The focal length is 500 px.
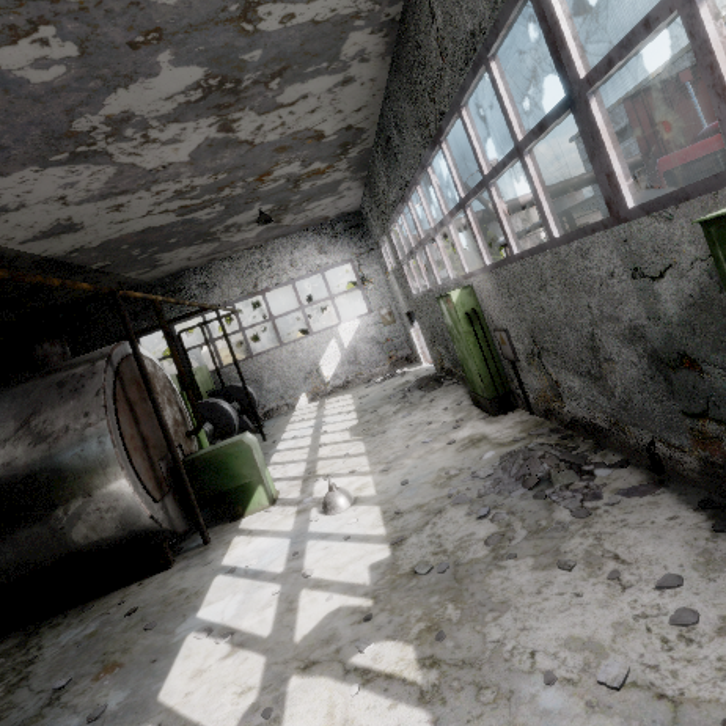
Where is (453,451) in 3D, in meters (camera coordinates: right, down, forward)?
(1.51, 1.43, 8.53)

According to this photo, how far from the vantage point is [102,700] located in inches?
213

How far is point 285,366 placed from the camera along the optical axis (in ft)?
69.5

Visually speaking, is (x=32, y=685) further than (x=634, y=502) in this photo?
Yes

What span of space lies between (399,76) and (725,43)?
6.88 m

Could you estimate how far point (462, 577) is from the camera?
4969mm

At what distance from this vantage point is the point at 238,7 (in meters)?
6.03

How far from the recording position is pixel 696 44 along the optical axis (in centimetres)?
289

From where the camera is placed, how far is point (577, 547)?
4.70m

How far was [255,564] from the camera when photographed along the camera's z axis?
717cm

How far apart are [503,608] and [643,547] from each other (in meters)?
1.29

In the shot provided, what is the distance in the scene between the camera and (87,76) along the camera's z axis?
643cm

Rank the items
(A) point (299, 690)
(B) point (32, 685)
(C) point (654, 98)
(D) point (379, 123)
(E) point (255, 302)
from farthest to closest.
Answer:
(E) point (255, 302) → (C) point (654, 98) → (D) point (379, 123) → (B) point (32, 685) → (A) point (299, 690)

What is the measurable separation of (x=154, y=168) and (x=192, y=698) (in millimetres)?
9016

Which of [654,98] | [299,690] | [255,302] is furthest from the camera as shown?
[255,302]

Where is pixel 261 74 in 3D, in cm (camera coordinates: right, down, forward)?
(-165, -473, 779)

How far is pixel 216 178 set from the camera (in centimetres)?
1163

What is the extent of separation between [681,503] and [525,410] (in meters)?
4.47

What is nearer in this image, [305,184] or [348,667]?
[348,667]

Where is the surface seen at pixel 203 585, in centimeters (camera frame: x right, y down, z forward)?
(-212, 292, 718)

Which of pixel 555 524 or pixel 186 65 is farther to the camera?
pixel 186 65

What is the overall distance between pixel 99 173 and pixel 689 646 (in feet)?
35.2

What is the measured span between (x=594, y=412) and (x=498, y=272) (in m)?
2.56
